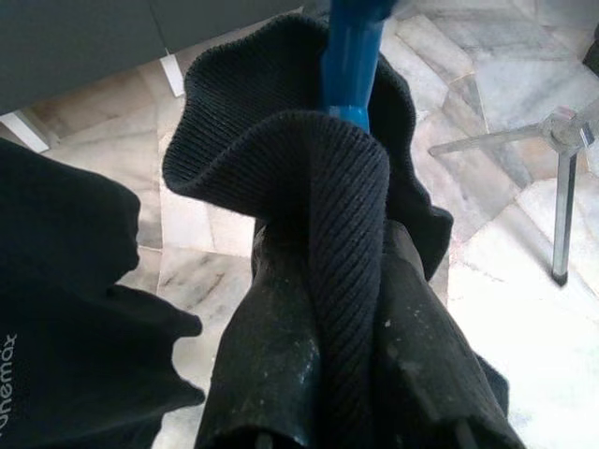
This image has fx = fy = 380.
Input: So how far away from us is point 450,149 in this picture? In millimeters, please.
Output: approximately 992 mm
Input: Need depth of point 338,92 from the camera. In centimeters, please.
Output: approximately 7.4 cm
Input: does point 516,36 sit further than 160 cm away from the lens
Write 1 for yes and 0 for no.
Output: 0
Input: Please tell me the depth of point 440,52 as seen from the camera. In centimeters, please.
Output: approximately 113.7 cm
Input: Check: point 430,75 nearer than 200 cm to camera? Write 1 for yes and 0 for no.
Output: 1
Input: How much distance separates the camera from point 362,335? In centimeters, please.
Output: approximately 5.6 cm
